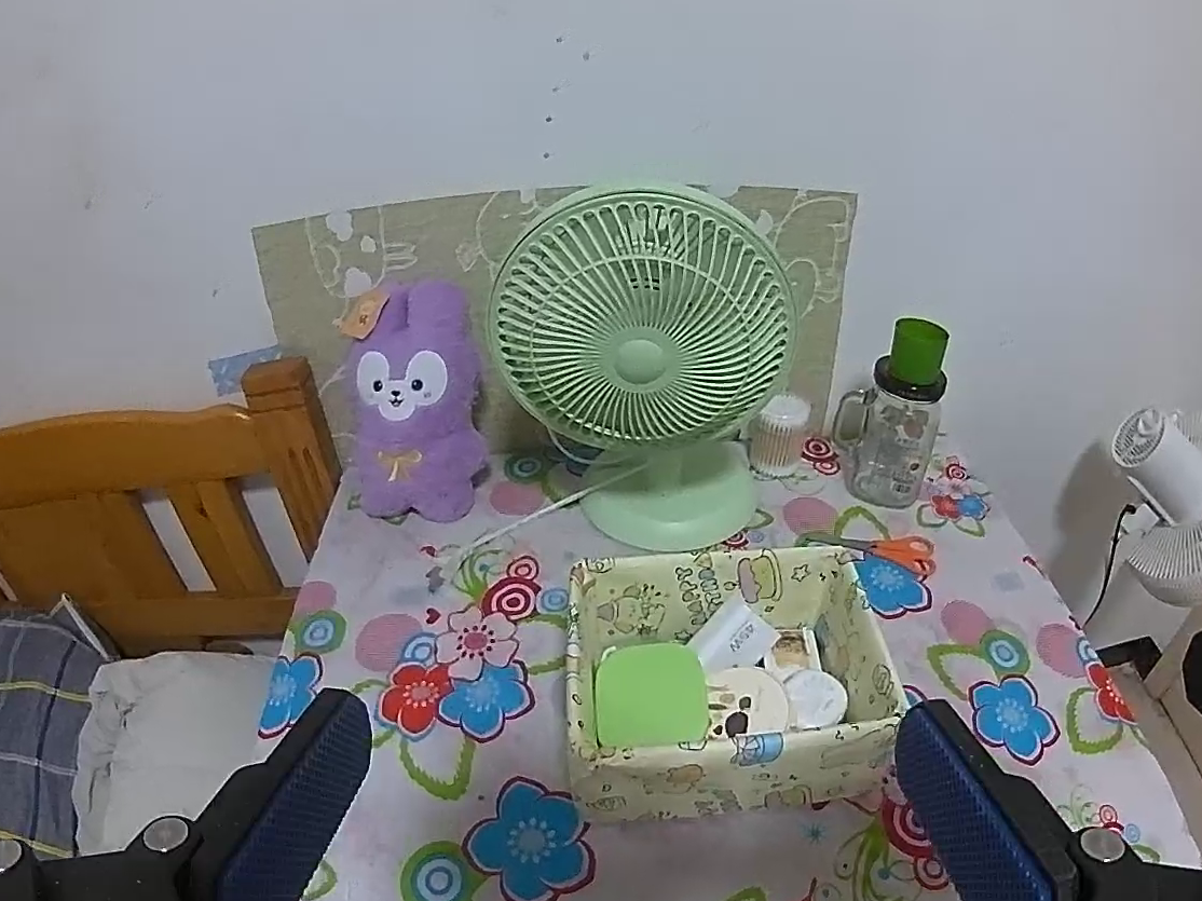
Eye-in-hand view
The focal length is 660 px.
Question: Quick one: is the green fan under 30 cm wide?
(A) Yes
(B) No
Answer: (A)

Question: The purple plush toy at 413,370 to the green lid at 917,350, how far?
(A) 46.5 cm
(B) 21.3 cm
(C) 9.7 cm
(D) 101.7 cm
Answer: (A)

